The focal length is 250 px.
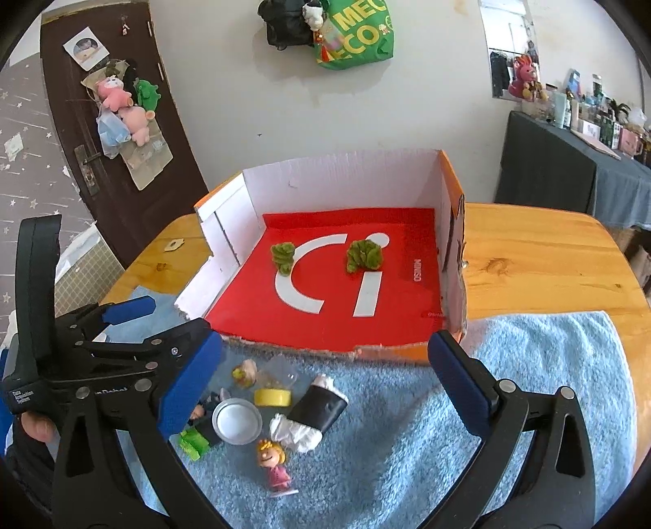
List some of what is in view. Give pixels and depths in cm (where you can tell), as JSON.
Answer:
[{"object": "clear dome", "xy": [281, 374]}, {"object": "small pale toy", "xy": [244, 372], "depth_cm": 19.1}, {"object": "dark-haired figurine", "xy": [204, 411], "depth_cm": 17.4}, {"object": "round silver tin", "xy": [237, 421], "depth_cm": 16.3}]

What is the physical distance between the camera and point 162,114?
1078 mm

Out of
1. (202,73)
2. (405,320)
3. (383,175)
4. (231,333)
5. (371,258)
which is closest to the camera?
(405,320)

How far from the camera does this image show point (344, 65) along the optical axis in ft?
2.698

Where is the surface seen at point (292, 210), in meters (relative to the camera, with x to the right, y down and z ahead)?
(-0.046, -0.073, 0.364)

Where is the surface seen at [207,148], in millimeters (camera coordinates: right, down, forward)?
(-733, -702, 1355)

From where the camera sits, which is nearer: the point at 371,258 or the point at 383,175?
the point at 371,258

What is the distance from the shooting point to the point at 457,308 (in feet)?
0.566

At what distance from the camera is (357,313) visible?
9.27 inches

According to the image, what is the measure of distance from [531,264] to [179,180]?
165.6cm

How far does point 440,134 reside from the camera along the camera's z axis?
999mm

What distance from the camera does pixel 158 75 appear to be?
94.7 centimetres

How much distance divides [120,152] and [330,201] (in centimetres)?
123.0

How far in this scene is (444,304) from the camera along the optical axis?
214 mm

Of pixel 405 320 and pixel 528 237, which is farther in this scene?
pixel 528 237

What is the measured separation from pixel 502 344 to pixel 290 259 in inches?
9.79

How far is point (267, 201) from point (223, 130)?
1.212m

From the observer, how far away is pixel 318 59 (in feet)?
2.617
